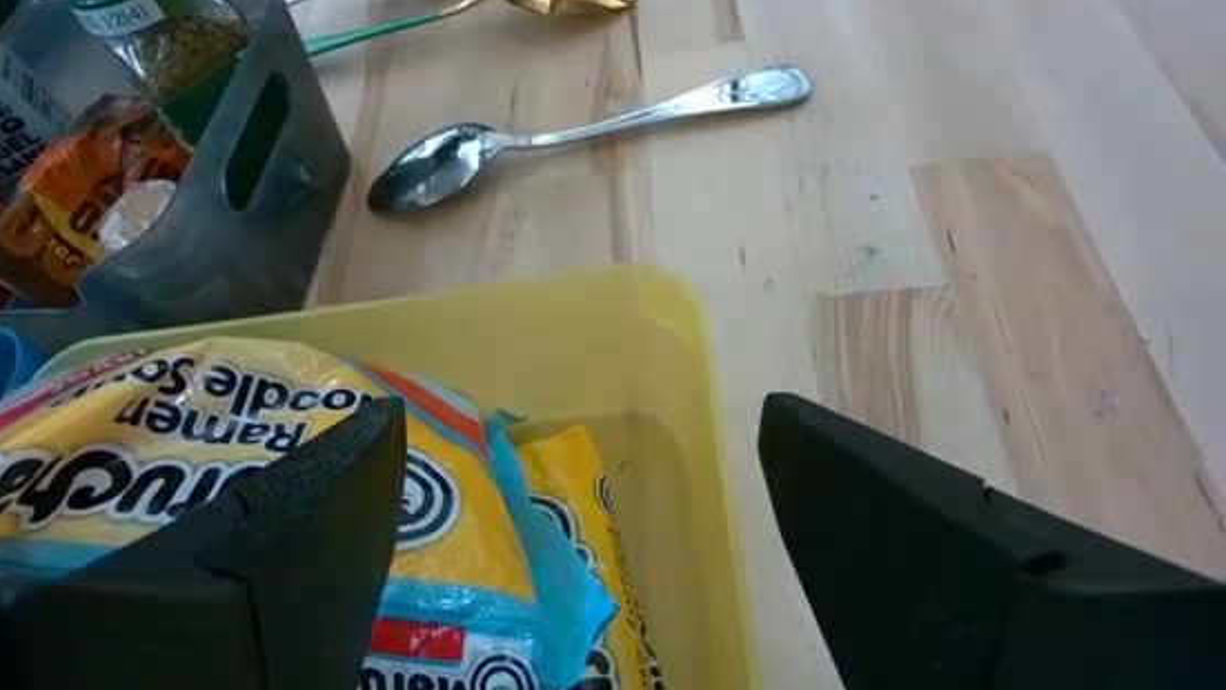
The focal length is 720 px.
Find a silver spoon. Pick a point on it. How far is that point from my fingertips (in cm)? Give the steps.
Where the fingertips would meet: at (587, 425), depth ≈ 11.0 cm
Silver spoon: at (441, 161), depth ≈ 29.1 cm
Forward = object depth − fingertip depth = 29.1 − 11.0 = 18.1 cm
Right of the fingertips ≈ -4.2 cm
Down from the fingertips ≈ -7.5 cm
Total distance = √(forward² + right² + down²) = √(18.1² + (-4.2)² + (-7.5)²) = 20.0 cm
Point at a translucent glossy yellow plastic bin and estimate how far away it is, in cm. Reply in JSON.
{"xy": [575, 348], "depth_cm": 19.6}
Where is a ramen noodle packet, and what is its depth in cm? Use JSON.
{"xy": [110, 446], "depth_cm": 13.1}
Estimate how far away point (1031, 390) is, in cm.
20.0
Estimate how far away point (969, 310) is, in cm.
21.6
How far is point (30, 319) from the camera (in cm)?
22.1
